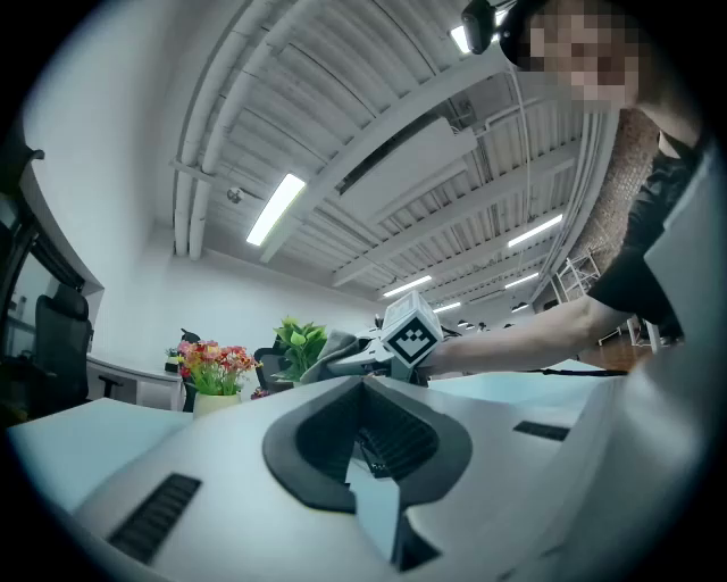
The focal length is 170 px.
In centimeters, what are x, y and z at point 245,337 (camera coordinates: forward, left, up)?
(256.4, 203.6, -81.0)

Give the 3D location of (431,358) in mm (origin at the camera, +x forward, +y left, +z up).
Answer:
(246, -104, -106)

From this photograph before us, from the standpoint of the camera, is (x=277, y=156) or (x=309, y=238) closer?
(x=277, y=156)

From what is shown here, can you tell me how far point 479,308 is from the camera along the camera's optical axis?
509.2cm

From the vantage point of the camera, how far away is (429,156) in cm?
162.7

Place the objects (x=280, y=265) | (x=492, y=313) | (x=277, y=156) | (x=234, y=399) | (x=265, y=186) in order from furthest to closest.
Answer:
(x=492, y=313) > (x=280, y=265) > (x=265, y=186) > (x=277, y=156) > (x=234, y=399)

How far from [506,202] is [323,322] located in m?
4.728

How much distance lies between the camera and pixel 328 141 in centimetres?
166.5

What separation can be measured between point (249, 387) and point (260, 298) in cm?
158.7

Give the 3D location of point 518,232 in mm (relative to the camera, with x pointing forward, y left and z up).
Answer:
(3261, -3818, 1430)

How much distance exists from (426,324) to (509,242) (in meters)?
4.108

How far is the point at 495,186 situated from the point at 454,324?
14.364 ft

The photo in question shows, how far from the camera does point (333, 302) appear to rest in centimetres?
428.9

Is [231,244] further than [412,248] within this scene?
No

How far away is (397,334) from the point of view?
214mm

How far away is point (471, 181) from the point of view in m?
2.267

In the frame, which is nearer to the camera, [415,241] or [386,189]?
[386,189]

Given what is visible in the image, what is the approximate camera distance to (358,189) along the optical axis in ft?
6.543

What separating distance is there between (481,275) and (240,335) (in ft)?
21.435

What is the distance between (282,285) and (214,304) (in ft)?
4.477

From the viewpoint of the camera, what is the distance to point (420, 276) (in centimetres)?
491.2

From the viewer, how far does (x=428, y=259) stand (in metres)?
4.416

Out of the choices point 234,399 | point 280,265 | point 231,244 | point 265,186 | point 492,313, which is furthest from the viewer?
point 492,313
